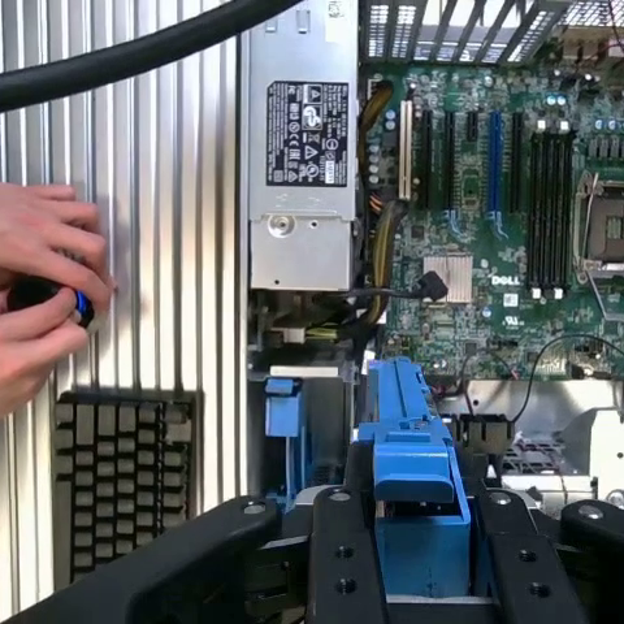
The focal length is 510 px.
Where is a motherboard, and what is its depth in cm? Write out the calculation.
Pixel: (555, 178)
Endpoints: (538, 66), (545, 377)
Size in the image = sqrt((545 - 538)**2 + (377 - 66)**2) = 311 px
True size ~ 28.9 cm
Depth = focal length * true size / size in the image = 510 * 28.9 / 311 = 47.4 cm
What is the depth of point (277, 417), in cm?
33.9
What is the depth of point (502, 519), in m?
0.100
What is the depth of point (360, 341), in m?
0.425
